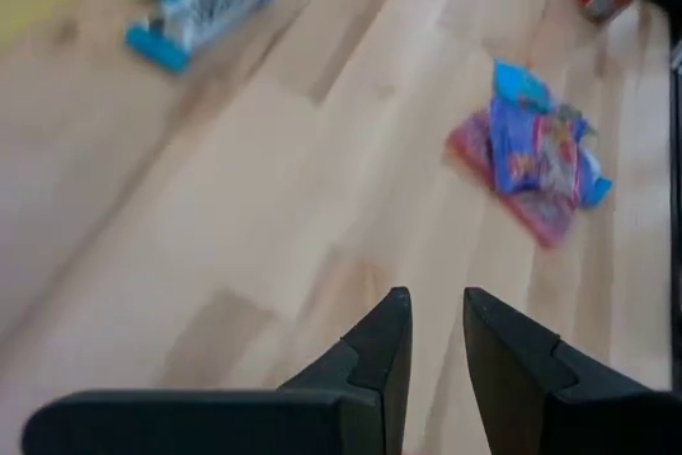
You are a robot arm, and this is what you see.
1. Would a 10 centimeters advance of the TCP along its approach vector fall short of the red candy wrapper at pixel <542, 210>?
Yep
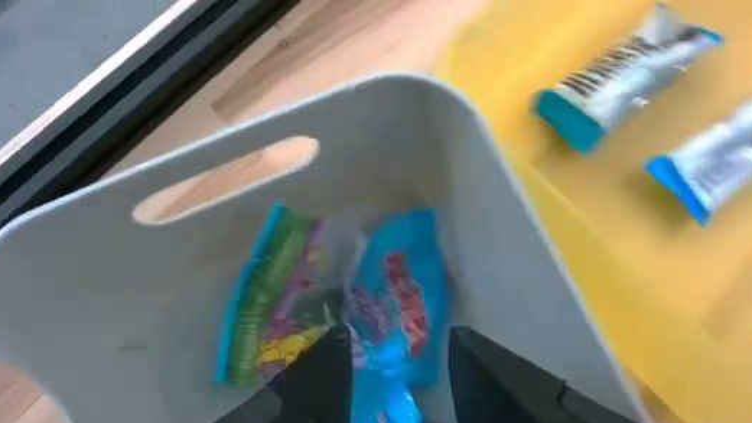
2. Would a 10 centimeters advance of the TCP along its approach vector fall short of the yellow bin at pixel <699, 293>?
Nope
